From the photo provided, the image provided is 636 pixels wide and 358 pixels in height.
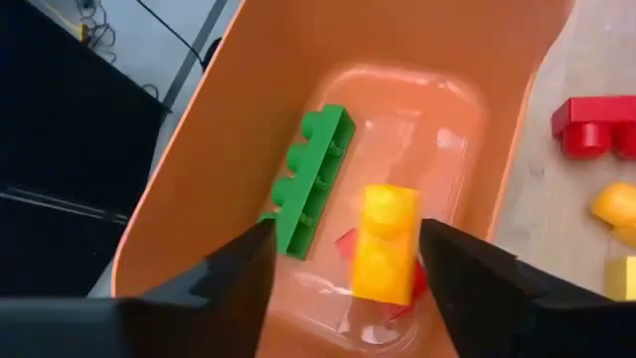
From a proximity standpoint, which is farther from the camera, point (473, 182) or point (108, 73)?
point (108, 73)

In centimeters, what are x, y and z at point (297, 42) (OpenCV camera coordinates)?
(-1.8, -11.1, 25.6)

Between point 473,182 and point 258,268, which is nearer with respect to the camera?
point 258,268

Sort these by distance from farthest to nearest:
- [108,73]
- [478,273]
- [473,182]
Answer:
[108,73] → [473,182] → [478,273]

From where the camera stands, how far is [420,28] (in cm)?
24.2

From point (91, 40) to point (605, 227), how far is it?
94.25 inches

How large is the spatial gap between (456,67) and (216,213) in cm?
21.4

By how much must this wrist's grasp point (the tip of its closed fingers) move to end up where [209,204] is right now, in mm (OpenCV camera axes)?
(-84, -4, 103)

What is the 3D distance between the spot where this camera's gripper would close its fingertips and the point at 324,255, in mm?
152

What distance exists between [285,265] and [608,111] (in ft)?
0.826

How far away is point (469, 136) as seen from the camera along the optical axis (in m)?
0.253

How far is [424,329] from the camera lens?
225mm

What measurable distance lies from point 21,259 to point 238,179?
1.197 metres

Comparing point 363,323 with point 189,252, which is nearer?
point 189,252

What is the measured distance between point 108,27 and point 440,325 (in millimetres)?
2319

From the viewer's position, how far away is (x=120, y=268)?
0.550 ft

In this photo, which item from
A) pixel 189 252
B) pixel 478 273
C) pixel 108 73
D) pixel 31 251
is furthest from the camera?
pixel 108 73

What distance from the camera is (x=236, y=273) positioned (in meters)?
0.067

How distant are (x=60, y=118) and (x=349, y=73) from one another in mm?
1127

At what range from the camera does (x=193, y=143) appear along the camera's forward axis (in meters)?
0.195

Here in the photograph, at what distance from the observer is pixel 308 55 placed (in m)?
0.273

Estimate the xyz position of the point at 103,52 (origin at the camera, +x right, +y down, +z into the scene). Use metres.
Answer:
(-1.217, -0.729, 1.786)

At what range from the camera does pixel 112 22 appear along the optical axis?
6.065ft

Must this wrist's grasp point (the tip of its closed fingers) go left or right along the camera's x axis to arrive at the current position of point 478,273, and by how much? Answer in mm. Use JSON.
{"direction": "right", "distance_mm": 26}

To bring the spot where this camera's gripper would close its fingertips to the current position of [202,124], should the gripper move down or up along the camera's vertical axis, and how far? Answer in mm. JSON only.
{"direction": "up", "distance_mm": 54}

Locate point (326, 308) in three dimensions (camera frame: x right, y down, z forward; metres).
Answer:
(0.004, 0.097, 0.247)

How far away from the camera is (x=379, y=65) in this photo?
0.289m
